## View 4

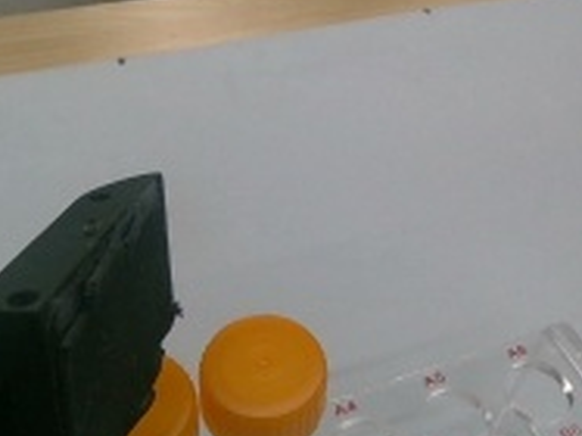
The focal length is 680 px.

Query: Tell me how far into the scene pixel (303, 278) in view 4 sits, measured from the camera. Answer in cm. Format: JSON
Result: {"answer_cm": 28}
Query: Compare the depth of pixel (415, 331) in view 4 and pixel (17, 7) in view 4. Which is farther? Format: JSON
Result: {"answer": "pixel (17, 7) in view 4"}
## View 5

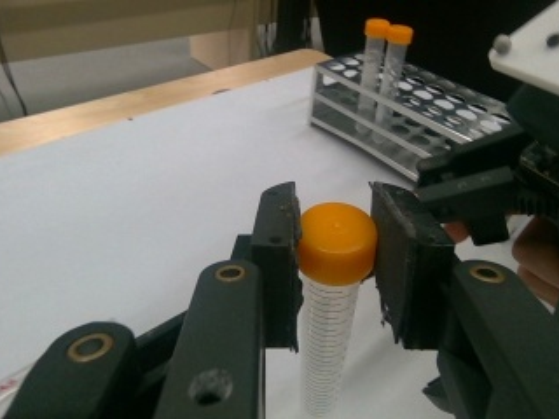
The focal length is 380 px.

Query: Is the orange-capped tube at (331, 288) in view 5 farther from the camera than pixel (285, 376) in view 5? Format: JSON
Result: {"answer": false}
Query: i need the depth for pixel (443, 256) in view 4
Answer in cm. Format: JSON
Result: {"answer_cm": 29}
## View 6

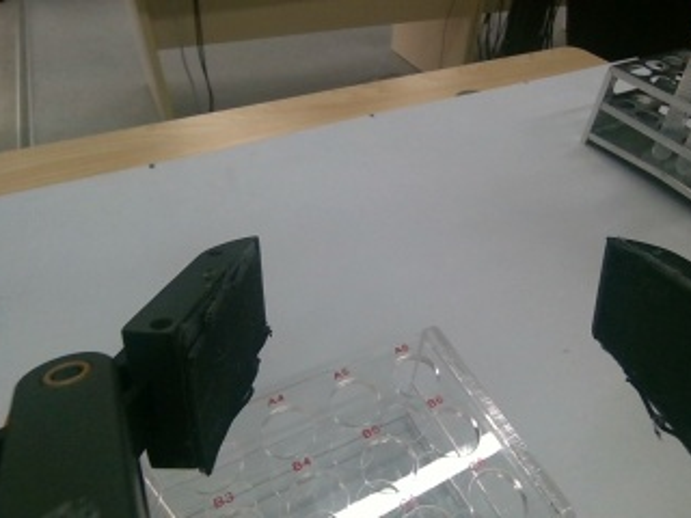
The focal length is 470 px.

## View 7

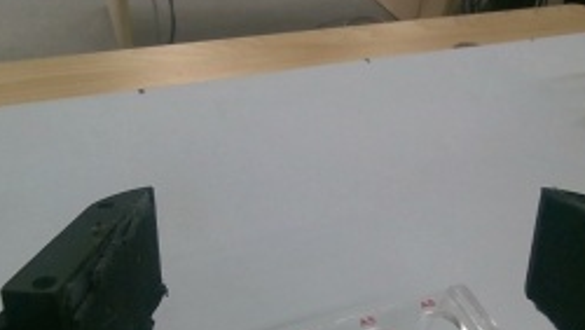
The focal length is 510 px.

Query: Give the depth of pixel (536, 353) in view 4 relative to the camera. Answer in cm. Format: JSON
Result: {"answer_cm": 17}
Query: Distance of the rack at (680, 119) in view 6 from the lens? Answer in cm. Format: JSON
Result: {"answer_cm": 34}
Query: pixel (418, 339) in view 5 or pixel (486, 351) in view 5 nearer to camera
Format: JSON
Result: {"answer": "pixel (486, 351) in view 5"}
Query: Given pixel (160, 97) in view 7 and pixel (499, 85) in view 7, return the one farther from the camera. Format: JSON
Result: {"answer": "pixel (499, 85) in view 7"}
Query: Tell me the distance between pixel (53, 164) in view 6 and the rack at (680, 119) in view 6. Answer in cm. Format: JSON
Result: {"answer_cm": 51}
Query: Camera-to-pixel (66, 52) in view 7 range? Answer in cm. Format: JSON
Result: {"answer_cm": 175}
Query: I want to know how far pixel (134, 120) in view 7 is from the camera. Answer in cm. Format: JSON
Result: {"answer_cm": 36}
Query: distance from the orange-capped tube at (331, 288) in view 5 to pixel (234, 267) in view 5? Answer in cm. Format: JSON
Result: {"answer_cm": 3}
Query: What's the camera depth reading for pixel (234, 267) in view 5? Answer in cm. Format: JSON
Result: {"answer_cm": 8}
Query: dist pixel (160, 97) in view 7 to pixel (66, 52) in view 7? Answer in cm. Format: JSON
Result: {"answer_cm": 155}
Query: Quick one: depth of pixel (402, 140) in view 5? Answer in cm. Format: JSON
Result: {"answer_cm": 35}
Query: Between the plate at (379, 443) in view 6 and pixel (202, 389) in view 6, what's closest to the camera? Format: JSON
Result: {"answer": "pixel (202, 389) in view 6"}
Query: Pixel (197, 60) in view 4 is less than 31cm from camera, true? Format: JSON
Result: {"answer": false}
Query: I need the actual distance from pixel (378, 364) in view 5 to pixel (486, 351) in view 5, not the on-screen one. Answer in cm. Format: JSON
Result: {"answer_cm": 19}
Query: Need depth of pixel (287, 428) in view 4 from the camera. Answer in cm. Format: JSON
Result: {"answer_cm": 11}
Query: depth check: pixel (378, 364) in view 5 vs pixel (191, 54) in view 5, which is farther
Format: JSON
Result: {"answer": "pixel (191, 54) in view 5"}
